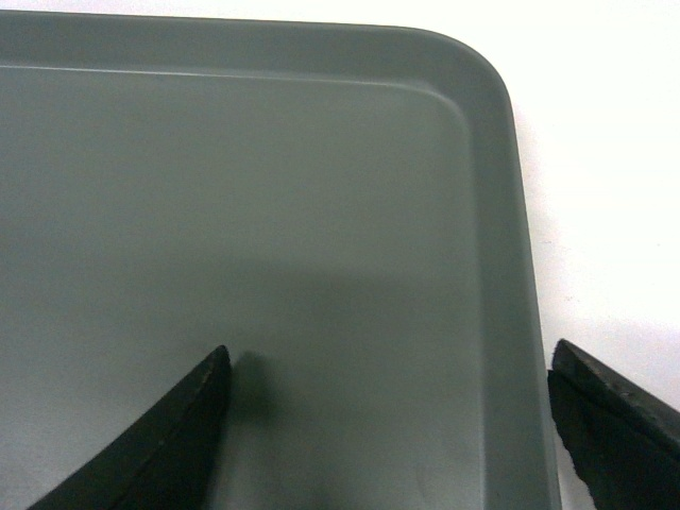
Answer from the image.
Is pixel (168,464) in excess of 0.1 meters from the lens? No.
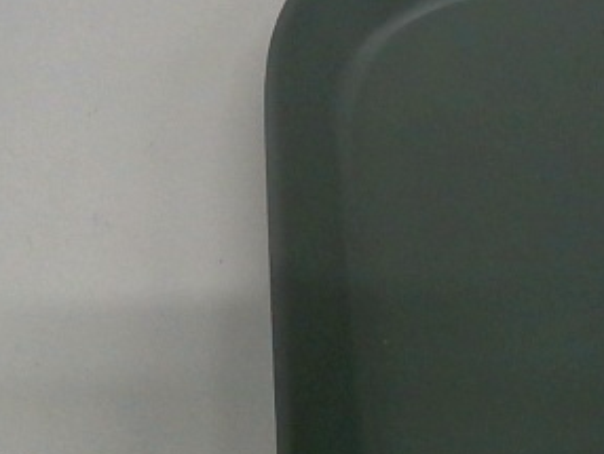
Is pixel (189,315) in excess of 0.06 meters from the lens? Yes.
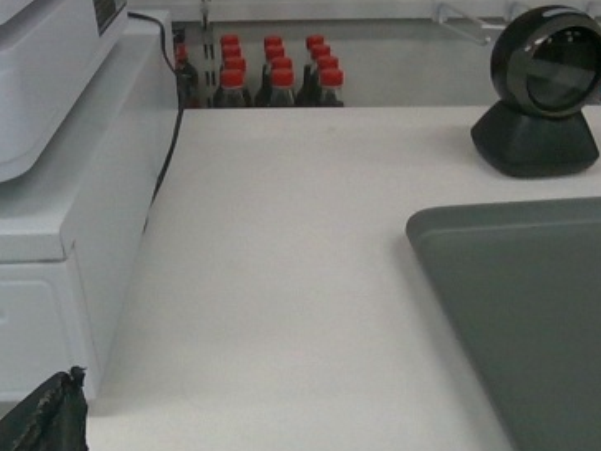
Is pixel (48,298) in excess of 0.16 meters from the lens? Yes.
